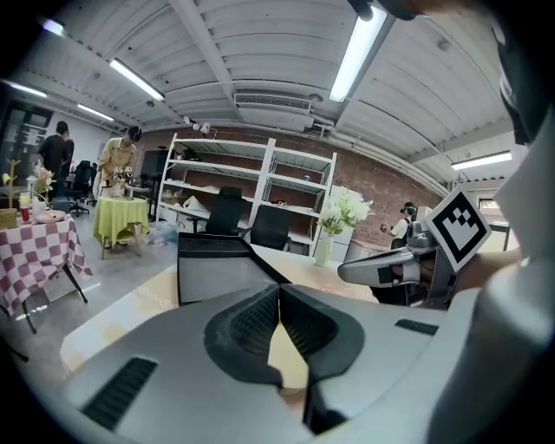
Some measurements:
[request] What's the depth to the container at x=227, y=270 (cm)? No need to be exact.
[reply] Depth: 31 cm.
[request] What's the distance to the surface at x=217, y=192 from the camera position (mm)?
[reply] The camera is 1883 mm from the surface at x=217, y=192.
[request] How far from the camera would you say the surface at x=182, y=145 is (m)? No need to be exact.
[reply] Maybe 2.22 m.
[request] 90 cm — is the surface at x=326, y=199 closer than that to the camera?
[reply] Nope.
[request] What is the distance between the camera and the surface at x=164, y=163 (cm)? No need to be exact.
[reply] Close to 216 cm.
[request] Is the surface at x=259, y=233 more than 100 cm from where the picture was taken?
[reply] Yep.
